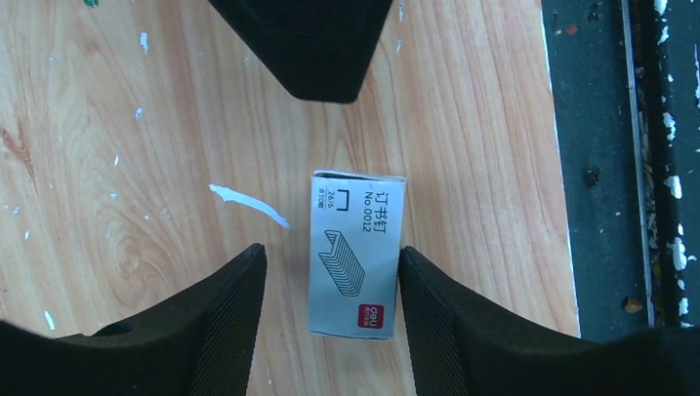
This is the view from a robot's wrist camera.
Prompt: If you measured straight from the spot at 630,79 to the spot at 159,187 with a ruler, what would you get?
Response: Approx. 0.179 metres.

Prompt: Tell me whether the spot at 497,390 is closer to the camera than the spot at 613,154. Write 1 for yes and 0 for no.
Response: 1

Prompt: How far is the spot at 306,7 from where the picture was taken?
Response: Approx. 0.061 metres.

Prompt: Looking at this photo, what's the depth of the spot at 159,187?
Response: Approx. 0.160 metres.

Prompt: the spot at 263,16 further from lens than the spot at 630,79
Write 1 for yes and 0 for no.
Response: 0

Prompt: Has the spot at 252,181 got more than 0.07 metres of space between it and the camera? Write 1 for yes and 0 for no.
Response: 1

